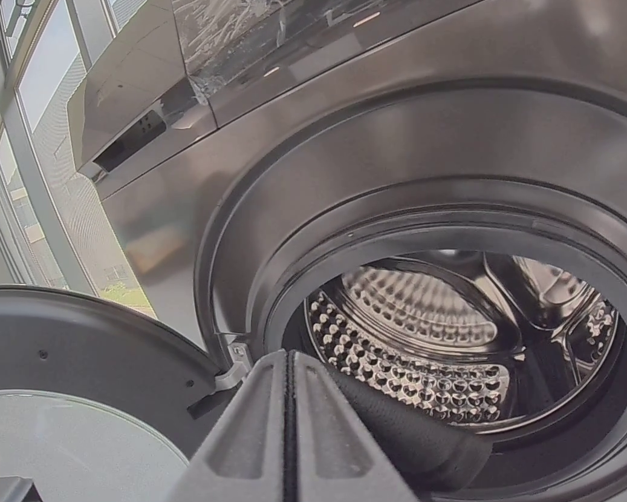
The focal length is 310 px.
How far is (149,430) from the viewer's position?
25.8 centimetres

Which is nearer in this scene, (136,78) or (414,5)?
(414,5)

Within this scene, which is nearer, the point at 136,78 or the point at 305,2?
the point at 305,2

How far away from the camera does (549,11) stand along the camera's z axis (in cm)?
9.6

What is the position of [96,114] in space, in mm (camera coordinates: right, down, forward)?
(-207, -123, 238)

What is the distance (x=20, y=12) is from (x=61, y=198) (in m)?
1.328

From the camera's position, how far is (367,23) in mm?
127

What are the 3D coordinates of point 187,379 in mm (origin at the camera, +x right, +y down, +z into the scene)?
(-113, 123, 275)

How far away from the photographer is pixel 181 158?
0.219 meters

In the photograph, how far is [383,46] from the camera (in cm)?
13.2

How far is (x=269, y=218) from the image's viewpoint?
0.725ft

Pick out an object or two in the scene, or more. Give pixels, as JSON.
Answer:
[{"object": "garment", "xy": [412, 447]}, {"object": "drum", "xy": [448, 330]}]

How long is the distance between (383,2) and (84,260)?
2497 mm

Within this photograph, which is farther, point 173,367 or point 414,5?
point 173,367

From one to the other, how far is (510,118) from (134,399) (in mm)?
343

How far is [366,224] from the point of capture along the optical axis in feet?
0.631

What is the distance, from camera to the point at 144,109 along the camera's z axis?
0.203 meters

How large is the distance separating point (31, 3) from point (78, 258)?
180.9 centimetres
